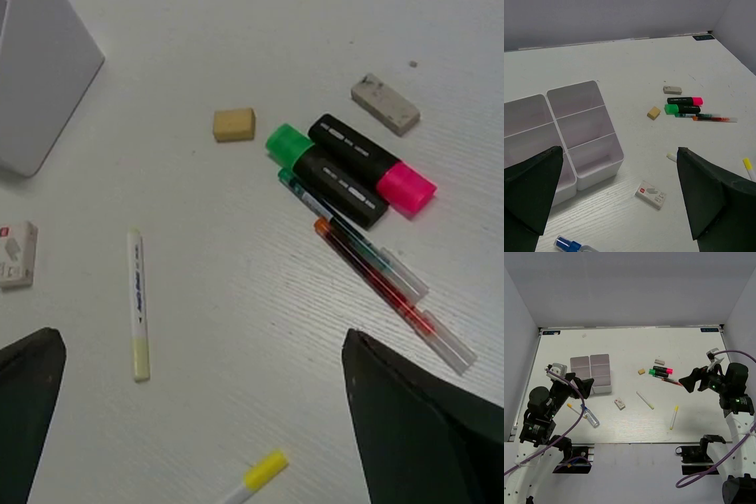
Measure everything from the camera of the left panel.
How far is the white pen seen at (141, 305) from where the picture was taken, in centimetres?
~39.6 centimetres
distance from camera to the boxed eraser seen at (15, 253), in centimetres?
~42.9 centimetres
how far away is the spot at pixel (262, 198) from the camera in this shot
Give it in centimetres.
~41.0 centimetres
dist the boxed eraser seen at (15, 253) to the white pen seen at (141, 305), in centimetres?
~12.6 centimetres
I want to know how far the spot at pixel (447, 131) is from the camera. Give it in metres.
~0.395 metres
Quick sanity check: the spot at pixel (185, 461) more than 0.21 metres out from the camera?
Yes
